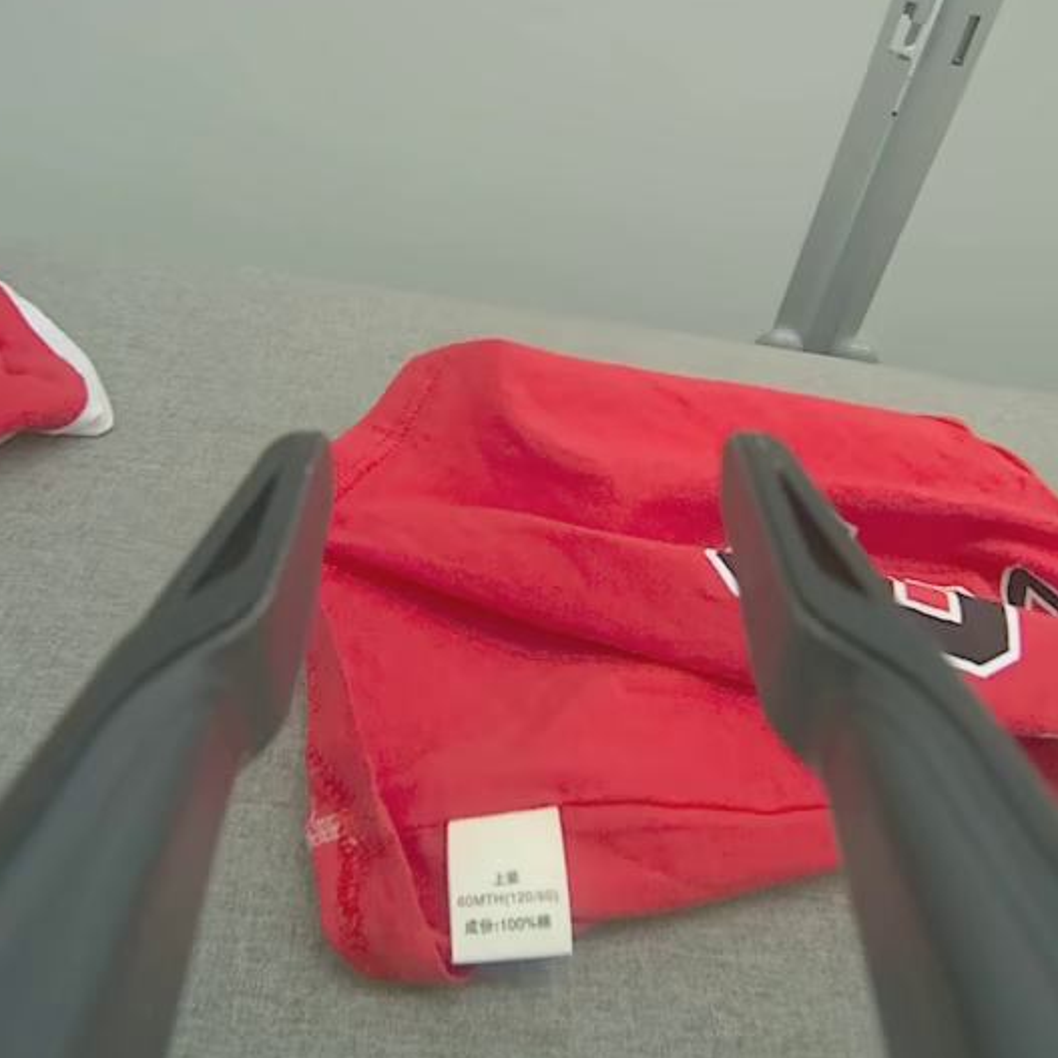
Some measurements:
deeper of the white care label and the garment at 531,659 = the garment
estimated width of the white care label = 2.6 cm
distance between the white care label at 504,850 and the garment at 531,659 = 6.4 cm
